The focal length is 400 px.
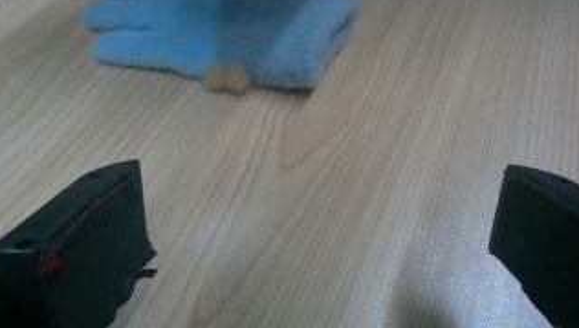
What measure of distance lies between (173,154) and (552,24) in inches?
7.28

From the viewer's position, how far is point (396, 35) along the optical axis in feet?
0.613

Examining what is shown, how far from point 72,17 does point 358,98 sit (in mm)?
151

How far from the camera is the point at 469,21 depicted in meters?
0.193

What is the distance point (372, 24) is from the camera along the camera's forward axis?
0.192 m

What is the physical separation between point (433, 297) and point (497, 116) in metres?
0.081

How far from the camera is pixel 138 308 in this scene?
0.367ft

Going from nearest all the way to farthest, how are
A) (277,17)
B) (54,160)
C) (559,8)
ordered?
1. (54,160)
2. (277,17)
3. (559,8)

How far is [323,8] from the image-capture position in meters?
0.167

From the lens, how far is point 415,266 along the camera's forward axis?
11.9 centimetres

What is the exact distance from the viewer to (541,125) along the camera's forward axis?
0.152 meters

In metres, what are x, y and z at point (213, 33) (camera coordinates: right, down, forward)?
(-0.033, -0.056, 0.170)

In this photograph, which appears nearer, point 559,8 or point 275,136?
point 275,136

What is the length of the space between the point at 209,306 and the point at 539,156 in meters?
0.125

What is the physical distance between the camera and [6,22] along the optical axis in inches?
7.80

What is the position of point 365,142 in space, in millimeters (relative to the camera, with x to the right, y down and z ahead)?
(28, -8, 148)

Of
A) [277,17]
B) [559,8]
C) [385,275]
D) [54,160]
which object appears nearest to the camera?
[385,275]

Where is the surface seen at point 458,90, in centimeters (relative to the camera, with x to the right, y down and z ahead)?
(6.9, -3.0, 16.4)

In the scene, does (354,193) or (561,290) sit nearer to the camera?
(561,290)

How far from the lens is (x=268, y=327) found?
0.109 m

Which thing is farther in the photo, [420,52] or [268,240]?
[420,52]

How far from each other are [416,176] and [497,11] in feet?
0.377

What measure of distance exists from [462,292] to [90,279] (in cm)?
9.8
